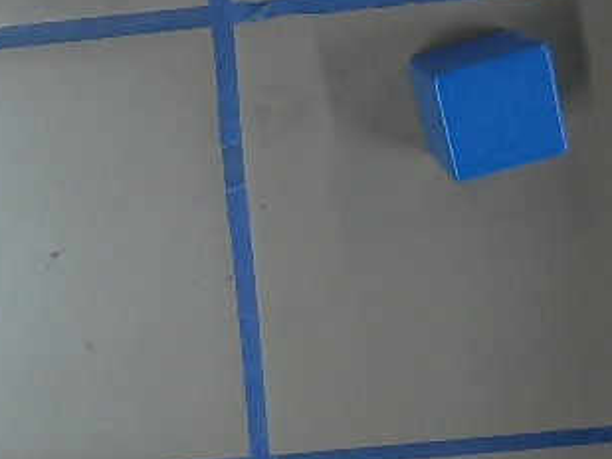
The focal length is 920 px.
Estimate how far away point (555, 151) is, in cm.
38.8
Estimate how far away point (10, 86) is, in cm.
43.4
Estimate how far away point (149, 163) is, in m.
0.444
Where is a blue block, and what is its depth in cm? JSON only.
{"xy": [488, 103], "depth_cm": 38.3}
